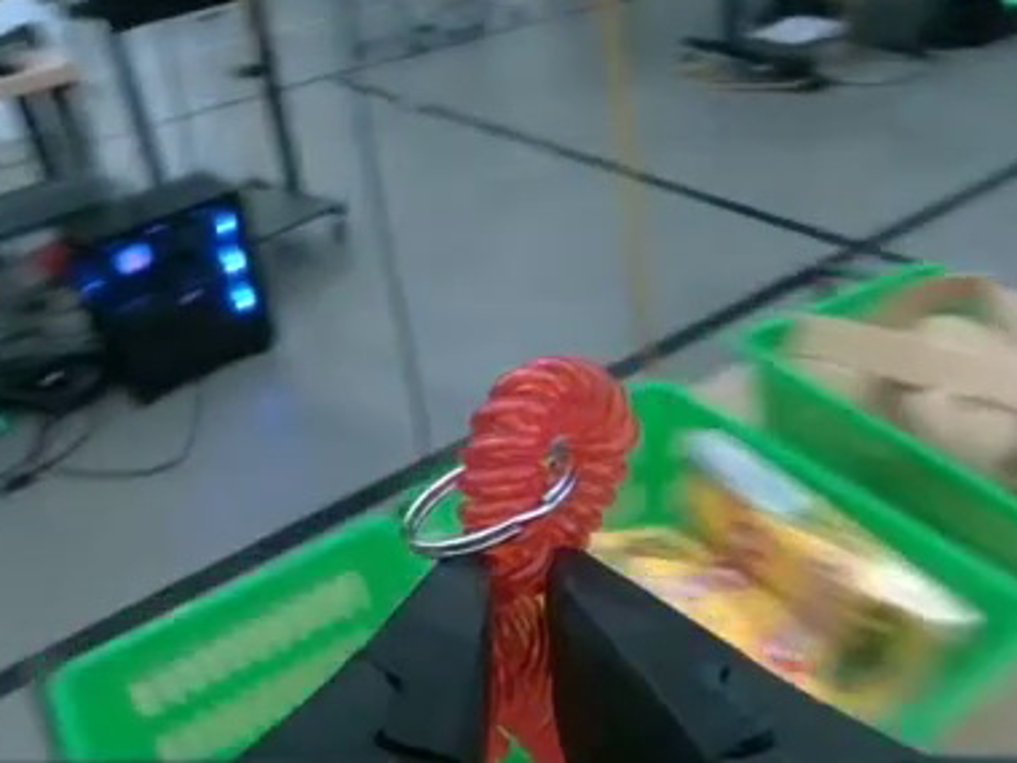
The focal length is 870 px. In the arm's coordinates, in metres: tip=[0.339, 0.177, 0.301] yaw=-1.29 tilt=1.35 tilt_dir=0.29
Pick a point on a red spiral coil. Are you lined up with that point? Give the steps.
Red spiral coil: at (539, 469)
Where the gripper would land if lowered straight down: (518, 574)
Offset right in the image ~ 0.004 m
Offset up in the image ~ 0.005 m
Image right, in the arm's axes = (cos(yaw), sin(yaw)) = (cos(-1.29), sin(-1.29)) = (0.277, -0.961)
Image up, in the arm's axes = (-sin(yaw), cos(yaw)) = (0.961, 0.277)
Move = offset right * image right + offset up * image up = 0.004 * (0.277, -0.961) + 0.005 * (0.961, 0.277) = (0.006, -0.002) m
New position = tip + move = (0.339, 0.177) + (0.006, -0.002) = (0.345, 0.175) m
Length of the move = sqrt(0.006**2 + (-0.002)**2) = 0.006 m
Lined up (within 0.02 m)? 0.006 < 0.02, so yes
